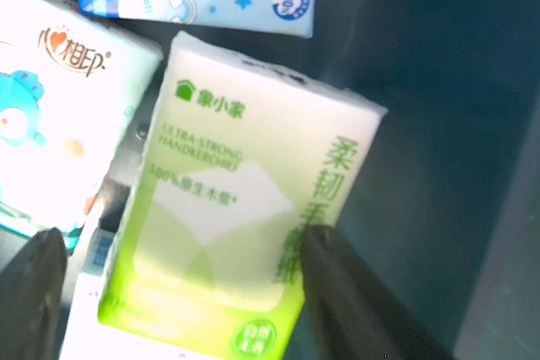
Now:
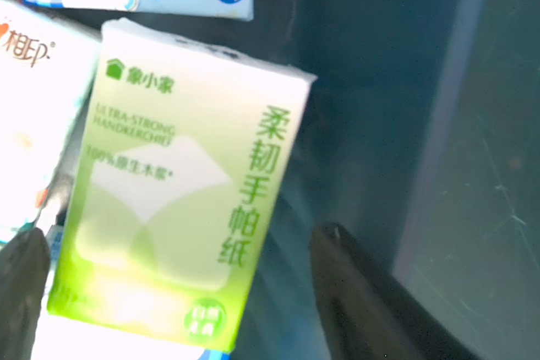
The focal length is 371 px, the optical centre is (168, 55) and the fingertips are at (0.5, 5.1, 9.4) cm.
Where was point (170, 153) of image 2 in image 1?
[236, 178]
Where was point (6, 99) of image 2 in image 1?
[61, 107]
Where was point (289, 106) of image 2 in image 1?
[358, 138]
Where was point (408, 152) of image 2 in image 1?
[487, 190]
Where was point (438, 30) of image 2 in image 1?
[531, 63]
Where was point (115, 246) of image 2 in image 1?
[173, 265]
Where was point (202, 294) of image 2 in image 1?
[255, 314]
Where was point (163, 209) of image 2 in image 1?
[224, 233]
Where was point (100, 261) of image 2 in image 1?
[156, 278]
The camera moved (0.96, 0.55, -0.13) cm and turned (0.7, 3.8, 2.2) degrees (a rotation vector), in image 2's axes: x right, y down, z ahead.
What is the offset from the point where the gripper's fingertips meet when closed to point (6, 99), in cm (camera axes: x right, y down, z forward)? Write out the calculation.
Same point in image 1: (61, 107)
Lens distortion: small
Without the rotation = (61, 107) rotated by (-0.7, -3.8, -2.2) degrees = (36, 117)
Disparity in x = 36 - 6 = 30 px
Pixels from centre = 36 - 168 = -132 px
Depth = (focal length × move right - pixels from centre × move ahead) / disparity = (371 × 0.96 - (-132) × (-0.13)) / 30 = (356.16 - 17.16) / 30 = 339 / 30 = 11.3 cm
Right of the camera = (x - centre x) × depth / focal length = (6 - 168) × 11.3 / 371 = -4.9 cm
Down from the camera = (y - centre y) × depth / focal length = (99 - 55) × 11.3 / 371 = 1.3 cm
From the fingertips = (right, down, depth) - fingertips = (-4.9, 1.3, 11.3) - (0.5, 5.1, 9.4) = (-5.4, -3.8, 1.9) cm
Would the fingertips close on that exact spot? no
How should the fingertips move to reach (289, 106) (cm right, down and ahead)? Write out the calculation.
Same point in image 1: (358, 138)
Lens distortion: small
Without the rotation = (358, 138) rotated by (-0.7, -3.8, -2.2) degrees = (331, 133)
Disparity in x = 331 - 289 = 42 px
Pixels from centre = 331 - 168 = 163 px
Depth = (focal length × move right - pixels from centre × move ahead) / disparity = (371 × 0.96 - 163 × (-0.13)) / 42 = (356.16 - (-21.19)) / 42 = 377.35 / 42 = 9.0 cm
Right of the camera = (x - centre x) × depth / focal length = (289 - 168) × 9.0 / 371 = 2.9 cm
Down from the camera = (y - centre y) × depth / focal length = (106 - 55) × 9.0 / 371 = 1.2 cm
From the fingertips = (right, down, depth) - fingertips = (2.9, 1.2, 9.0) - (0.5, 5.1, 9.4) = (2.4, -3.9, -0.4) cm
Would the fingertips close on that exact spot? no
